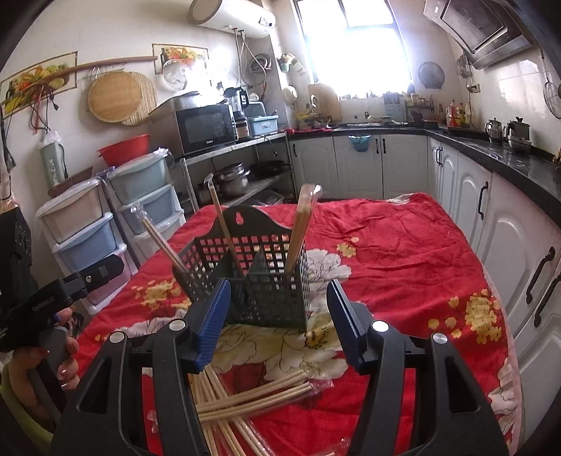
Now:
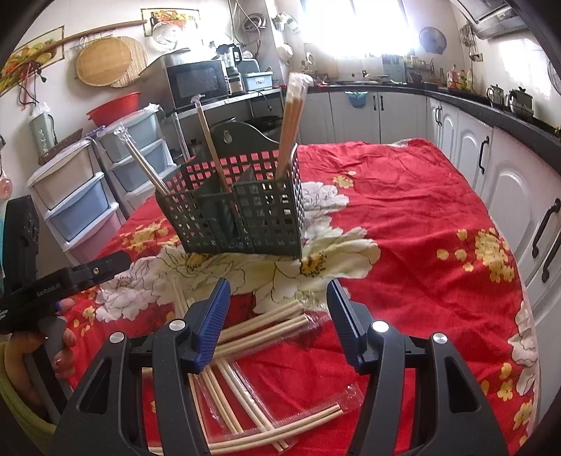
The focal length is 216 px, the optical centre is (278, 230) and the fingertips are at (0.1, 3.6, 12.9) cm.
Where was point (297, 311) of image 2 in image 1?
[301, 379]
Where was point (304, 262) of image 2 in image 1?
[309, 337]
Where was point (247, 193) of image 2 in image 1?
[259, 281]
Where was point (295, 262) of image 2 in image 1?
[301, 337]
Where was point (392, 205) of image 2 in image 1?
[391, 275]
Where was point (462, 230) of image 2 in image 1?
[454, 298]
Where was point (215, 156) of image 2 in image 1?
[227, 235]
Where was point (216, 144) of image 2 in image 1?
[229, 224]
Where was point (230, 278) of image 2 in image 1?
[243, 347]
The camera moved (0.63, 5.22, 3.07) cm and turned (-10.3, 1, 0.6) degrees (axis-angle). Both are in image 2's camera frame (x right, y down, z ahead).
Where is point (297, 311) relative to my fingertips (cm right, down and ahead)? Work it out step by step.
In image 1: (301, 379)
Lens distortion: too large to triangulate
Estimated depth ≈ 20.1 cm
Right of the camera ≈ 1.8 cm
Down from the camera ≈ 7.9 cm
Offset = (right, down, depth) - fingertips = (1.8, 7.9, 20.1) - (0.1, 3.6, 12.9) = (1.7, 4.3, 7.2) cm
Between the fingers? no
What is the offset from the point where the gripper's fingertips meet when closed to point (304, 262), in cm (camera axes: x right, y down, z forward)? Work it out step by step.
In image 1: (309, 337)
Lens distortion: too large to triangulate
Estimated depth ≈ 23.6 cm
Right of the camera = (x - centre x) × depth / focal length = (304 - 278) × 23.6 / 216 = 2.8 cm
Down from the camera = (y - centre y) × depth / focal length = (262 - 230) × 23.6 / 216 = 3.5 cm
Offset = (right, down, depth) - fingertips = (2.8, 3.5, 23.6) - (0.1, 3.6, 12.9) = (2.7, -0.1, 10.7) cm
Between the fingers? no
